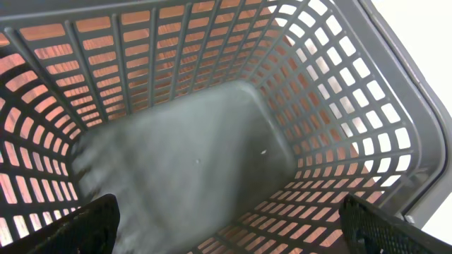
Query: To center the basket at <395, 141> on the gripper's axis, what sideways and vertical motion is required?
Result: It's 21.6cm right and 7.1cm down.
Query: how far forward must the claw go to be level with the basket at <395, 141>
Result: Roughly 18.3cm.
